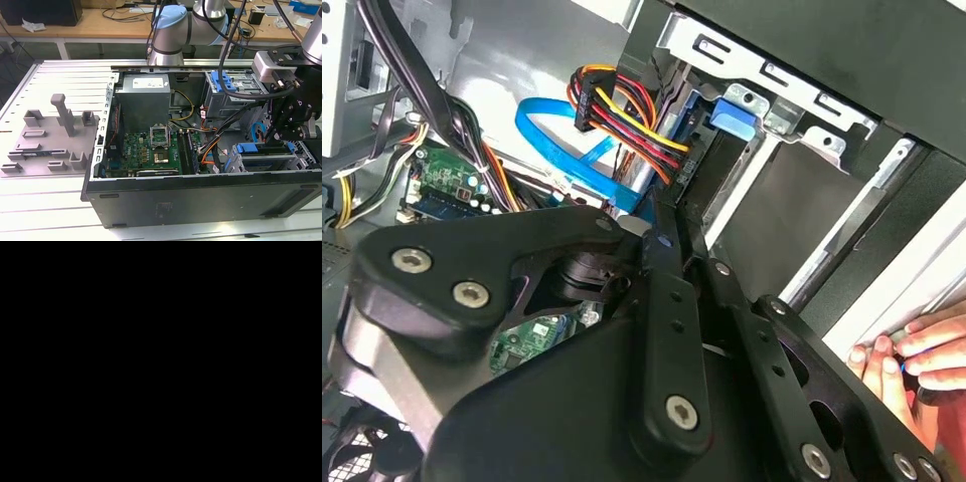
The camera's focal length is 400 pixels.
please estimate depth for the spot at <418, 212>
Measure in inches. 12.2
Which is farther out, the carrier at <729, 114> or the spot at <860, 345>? spot at <860, 345>
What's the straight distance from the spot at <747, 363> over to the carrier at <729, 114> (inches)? 3.7
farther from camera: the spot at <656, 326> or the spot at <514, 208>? spot at <514, 208>
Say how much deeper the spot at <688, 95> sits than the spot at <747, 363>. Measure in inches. 2.8
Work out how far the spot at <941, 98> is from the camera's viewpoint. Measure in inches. 5.2
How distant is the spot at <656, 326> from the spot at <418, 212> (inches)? 11.6
